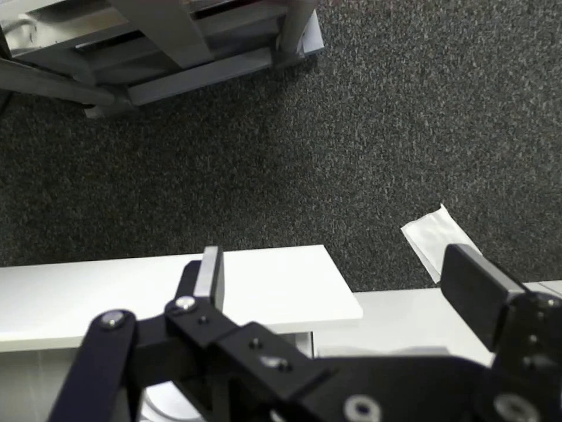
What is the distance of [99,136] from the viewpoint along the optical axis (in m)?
1.046

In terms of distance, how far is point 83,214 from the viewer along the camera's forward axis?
3.551 ft

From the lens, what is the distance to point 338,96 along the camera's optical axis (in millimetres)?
1065

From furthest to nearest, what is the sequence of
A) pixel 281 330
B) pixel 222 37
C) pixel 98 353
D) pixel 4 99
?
pixel 4 99
pixel 222 37
pixel 281 330
pixel 98 353

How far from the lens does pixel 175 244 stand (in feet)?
3.646

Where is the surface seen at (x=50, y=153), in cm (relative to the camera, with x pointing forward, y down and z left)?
(104.7, -15.5, 62.6)

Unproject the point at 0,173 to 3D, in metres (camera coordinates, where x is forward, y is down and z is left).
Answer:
(1.048, -0.104, 0.769)

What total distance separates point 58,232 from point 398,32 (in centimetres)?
106.1

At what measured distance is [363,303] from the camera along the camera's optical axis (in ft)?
3.129

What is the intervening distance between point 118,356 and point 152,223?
1056 millimetres

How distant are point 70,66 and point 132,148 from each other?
290 millimetres

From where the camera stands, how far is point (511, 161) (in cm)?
112.3

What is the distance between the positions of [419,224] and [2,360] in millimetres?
1000

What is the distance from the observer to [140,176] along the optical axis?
1.072 m

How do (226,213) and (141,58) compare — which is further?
(226,213)

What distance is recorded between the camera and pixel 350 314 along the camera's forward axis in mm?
271

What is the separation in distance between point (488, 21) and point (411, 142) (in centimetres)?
34.5

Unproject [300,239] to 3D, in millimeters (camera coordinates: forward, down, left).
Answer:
(1129, 80, -53)

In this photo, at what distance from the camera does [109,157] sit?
1.058 meters

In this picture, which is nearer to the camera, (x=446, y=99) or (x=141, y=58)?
(x=141, y=58)

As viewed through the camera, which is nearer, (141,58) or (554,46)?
(141,58)

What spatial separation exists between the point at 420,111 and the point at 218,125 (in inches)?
20.97

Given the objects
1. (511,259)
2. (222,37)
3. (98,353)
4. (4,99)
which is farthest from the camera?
(511,259)
